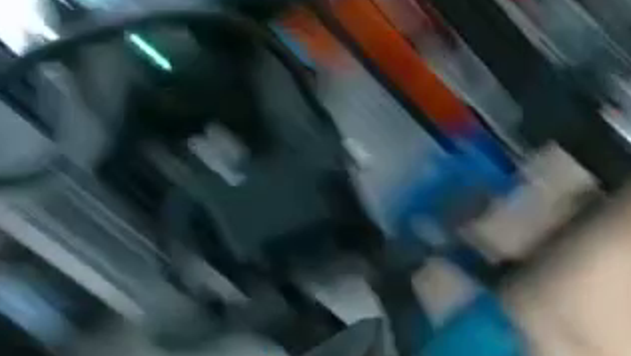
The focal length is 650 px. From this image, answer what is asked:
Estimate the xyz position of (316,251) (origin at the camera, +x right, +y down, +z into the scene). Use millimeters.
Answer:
(2, 34, 306)

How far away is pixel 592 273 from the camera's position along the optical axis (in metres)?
0.63

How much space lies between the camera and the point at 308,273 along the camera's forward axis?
1.018ft

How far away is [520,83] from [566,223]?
19.1 centimetres

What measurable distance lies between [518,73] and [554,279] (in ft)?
0.76

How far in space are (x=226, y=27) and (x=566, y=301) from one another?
1.510 feet

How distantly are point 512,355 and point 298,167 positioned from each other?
1.122ft

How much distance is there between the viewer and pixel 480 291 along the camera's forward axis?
64.5cm

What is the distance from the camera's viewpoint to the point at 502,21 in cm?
60.0

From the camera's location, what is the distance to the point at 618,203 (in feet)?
2.16

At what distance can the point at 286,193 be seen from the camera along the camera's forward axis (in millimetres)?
301

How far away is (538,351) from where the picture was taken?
1.993ft

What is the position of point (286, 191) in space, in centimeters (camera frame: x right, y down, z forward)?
(-1.2, 0.6, 30.1)

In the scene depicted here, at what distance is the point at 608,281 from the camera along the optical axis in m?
0.60

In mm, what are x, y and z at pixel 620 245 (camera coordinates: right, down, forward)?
(315, 68, 620)

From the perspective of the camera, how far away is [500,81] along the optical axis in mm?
621
